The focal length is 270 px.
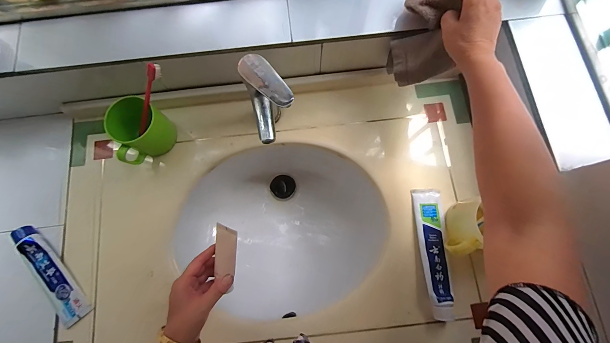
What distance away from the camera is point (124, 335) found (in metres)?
0.46

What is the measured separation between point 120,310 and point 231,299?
21.3 cm

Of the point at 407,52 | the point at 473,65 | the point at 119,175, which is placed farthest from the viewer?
the point at 119,175

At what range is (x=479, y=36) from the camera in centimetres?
33.8

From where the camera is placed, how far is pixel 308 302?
624 mm

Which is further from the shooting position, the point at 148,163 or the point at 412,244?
the point at 148,163

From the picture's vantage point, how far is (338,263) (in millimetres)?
644

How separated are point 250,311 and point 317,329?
0.630 ft

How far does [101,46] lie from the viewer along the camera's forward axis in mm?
469

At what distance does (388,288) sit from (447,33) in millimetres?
418

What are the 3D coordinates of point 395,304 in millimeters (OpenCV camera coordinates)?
(159, 235, 477)

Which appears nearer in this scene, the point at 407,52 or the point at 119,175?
the point at 407,52

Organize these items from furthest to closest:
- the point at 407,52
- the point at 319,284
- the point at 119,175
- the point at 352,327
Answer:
1. the point at 319,284
2. the point at 119,175
3. the point at 352,327
4. the point at 407,52

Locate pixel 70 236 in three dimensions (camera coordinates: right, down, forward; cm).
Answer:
(-43.3, 12.0, 50.0)

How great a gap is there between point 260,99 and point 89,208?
0.40 meters

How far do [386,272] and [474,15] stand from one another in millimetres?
416

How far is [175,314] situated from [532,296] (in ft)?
1.26

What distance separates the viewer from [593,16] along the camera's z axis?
16.34 inches

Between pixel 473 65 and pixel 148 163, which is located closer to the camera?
pixel 473 65

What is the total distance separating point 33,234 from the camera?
0.48m

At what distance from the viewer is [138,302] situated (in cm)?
47.4

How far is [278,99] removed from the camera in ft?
1.16

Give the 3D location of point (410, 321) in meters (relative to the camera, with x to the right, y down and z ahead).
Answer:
(0.179, 0.256, 0.462)
